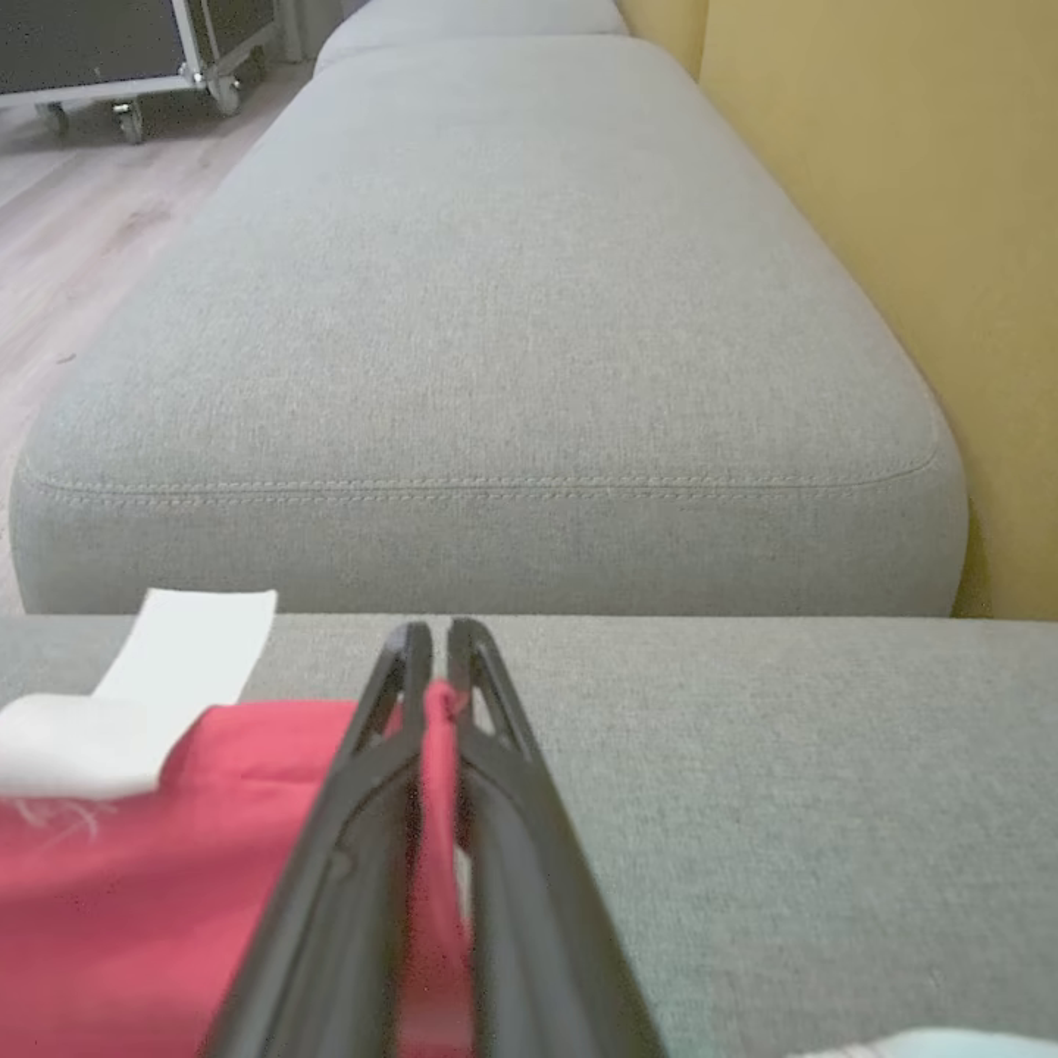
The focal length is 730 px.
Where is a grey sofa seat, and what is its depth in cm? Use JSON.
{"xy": [497, 372], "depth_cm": 40.3}
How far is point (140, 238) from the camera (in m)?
1.580
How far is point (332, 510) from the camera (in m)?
0.384
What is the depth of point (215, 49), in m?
2.048
